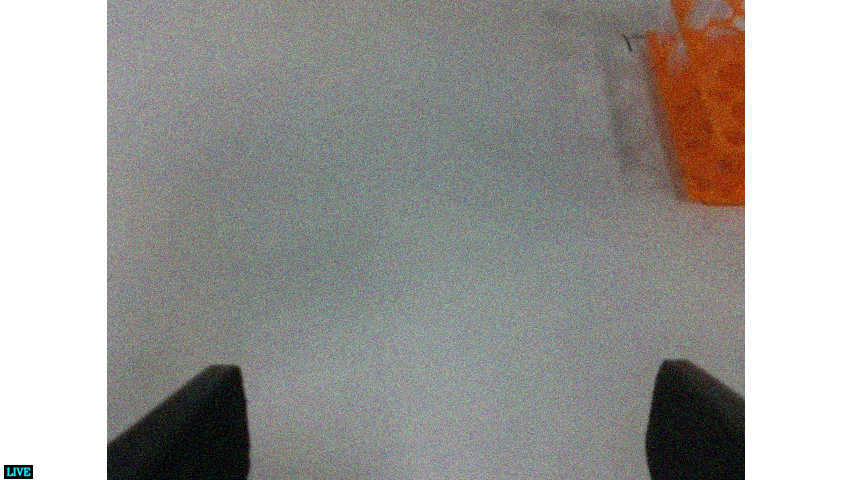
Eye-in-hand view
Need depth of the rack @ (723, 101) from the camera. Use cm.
42.3 cm or so.

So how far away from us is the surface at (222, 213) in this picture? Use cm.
About 43.2 cm from the camera.

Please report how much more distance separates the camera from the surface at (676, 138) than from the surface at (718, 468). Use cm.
37.3 cm.

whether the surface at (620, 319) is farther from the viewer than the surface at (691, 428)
Yes

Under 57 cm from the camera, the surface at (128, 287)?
Yes

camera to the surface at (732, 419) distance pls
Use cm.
Estimated at 9.7 cm.

